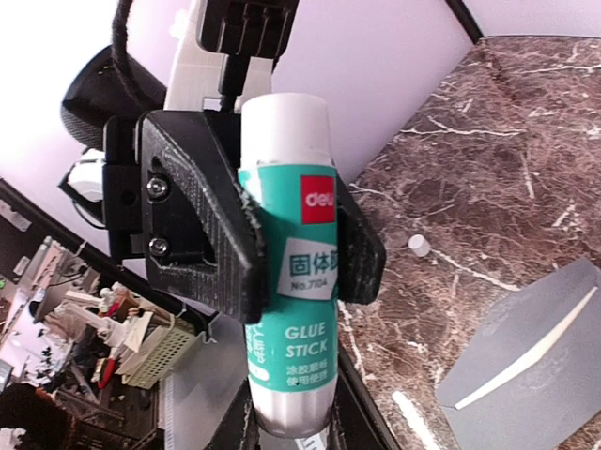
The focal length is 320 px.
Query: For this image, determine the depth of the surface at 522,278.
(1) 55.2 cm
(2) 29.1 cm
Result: (2)
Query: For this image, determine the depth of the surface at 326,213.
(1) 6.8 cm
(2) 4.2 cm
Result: (1)
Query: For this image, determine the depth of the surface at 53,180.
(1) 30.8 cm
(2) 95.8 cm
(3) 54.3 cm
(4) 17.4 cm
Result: (3)
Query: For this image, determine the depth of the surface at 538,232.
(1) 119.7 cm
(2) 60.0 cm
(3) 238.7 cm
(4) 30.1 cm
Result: (4)
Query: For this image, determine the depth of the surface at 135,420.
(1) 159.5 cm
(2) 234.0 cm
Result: (2)
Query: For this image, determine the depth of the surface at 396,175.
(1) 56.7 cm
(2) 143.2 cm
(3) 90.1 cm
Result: (1)
